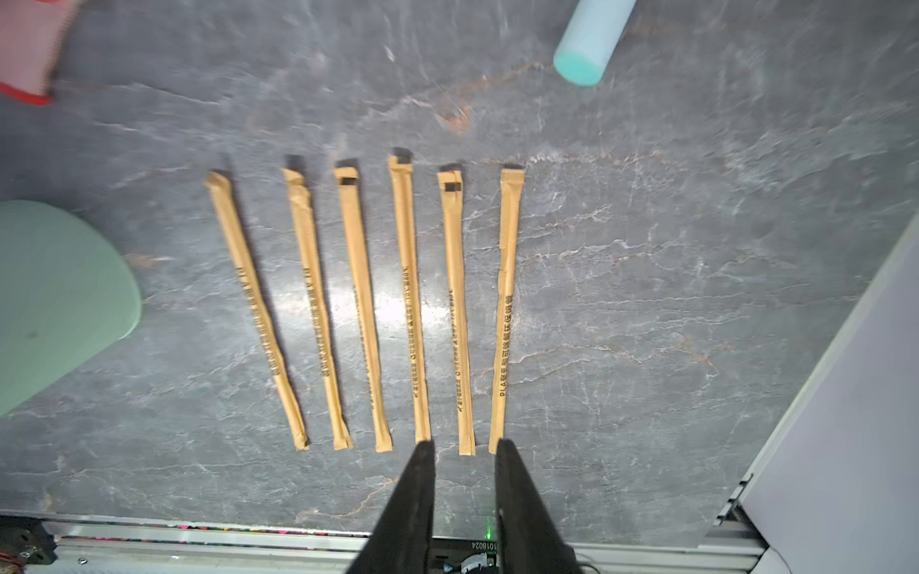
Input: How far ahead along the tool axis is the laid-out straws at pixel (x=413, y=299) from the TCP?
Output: 14.0 centimetres.
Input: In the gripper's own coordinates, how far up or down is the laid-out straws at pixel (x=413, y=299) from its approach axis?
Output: 2.8 centimetres down.
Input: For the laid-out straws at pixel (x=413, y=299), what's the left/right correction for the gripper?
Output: 3.7 centimetres left.
